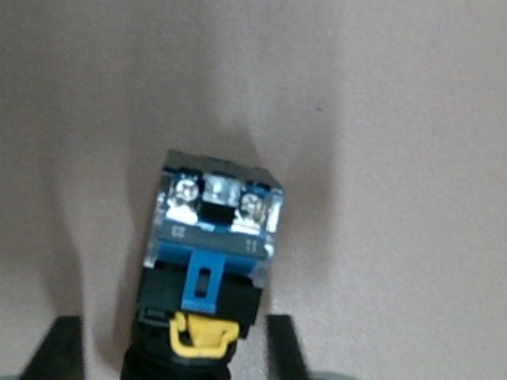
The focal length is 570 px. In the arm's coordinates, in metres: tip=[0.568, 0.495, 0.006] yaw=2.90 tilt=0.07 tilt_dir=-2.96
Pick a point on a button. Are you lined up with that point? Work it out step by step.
Button: at (205, 280)
Going straight down, the gripper lands at: (173, 342)
Error right in the image ≈ 0.008 m
Error up in the image ≈ 0.028 m
Image right, in the arm's axes = (cos(yaw), sin(yaw)) = (cos(2.90), sin(2.90)) = (-0.971, 0.239)
Image up, in the arm's axes = (-sin(yaw), cos(yaw)) = (-0.239, -0.971)
Move = error right × image right + error up × image up = 0.008 × (-0.971, 0.239) + 0.028 × (-0.239, -0.971) = (-0.014, -0.025) m
Goal = tip + move = (0.568, 0.495) + (-0.014, -0.025) = (0.554, 0.470) m
Length of the move = √((-0.014)² + (-0.025)²) = 0.029 m
Lined up (within 0.02 m)? 0.029 ≥ 0.02, so no
